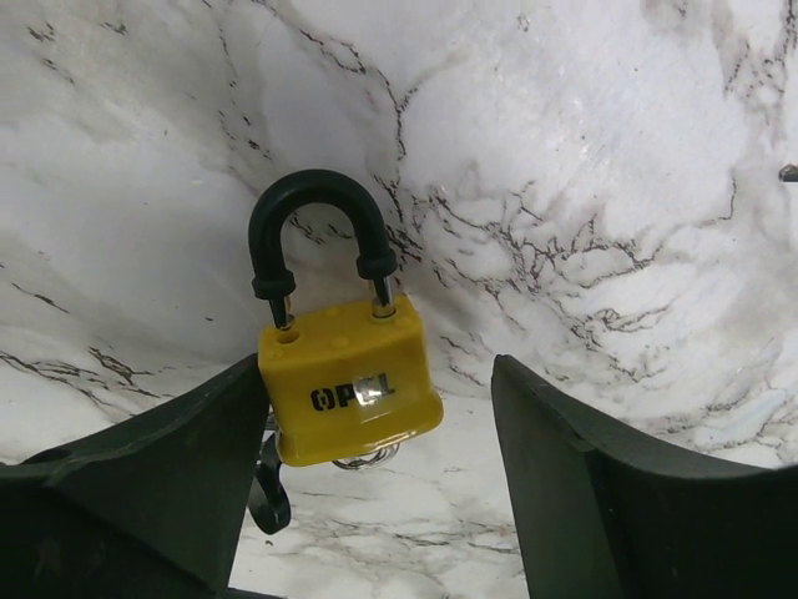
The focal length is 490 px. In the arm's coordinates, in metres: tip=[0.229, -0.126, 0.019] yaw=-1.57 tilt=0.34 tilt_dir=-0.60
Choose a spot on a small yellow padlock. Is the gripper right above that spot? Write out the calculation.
Small yellow padlock: pixel (344, 368)
Where the gripper would land: (381, 367)
Gap right in the picture ≈ -0.012 m
Gap up in the picture ≈ 0.015 m
Picture right, in the arm's axes = (cos(yaw), sin(yaw)) = (cos(-1.57), sin(-1.57)) = (0.001, -1.000)
Picture up, in the arm's axes = (-sin(yaw), cos(yaw)) = (1.000, 0.001)
Move = gap right × picture right + gap up × picture up = -0.012 × (0.001, -1.000) + 0.015 × (1.000, 0.001) = (0.015, 0.012) m
Target = tip + move = (0.229, -0.126) + (0.015, 0.012) = (0.244, -0.114) m
Length of the move = √(0.015² + 0.012²) = 0.019 m
Lined up (within 0.02 m)? 0.019 < 0.02, so yes
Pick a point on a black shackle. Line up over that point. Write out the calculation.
Black shackle: pixel (303, 187)
Where the gripper would land: (381, 367)
Gap right in the picture ≈ -0.017 m
Gap up in the picture ≈ 0.058 m
Picture right, in the arm's axes = (cos(yaw), sin(yaw)) = (cos(-1.57), sin(-1.57)) = (0.001, -1.000)
Picture up, in the arm's axes = (-sin(yaw), cos(yaw)) = (1.000, 0.001)
Move = gap right × picture right + gap up × picture up = -0.017 × (0.001, -1.000) + 0.058 × (1.000, 0.001) = (0.058, 0.017) m
Target = tip + move = (0.229, -0.126) + (0.058, 0.017) = (0.287, -0.109) m
Length of the move = √(0.058² + 0.017²) = 0.060 m
Lined up to begin with (within 0.02 m)? 0.060 ≥ 0.02, so no
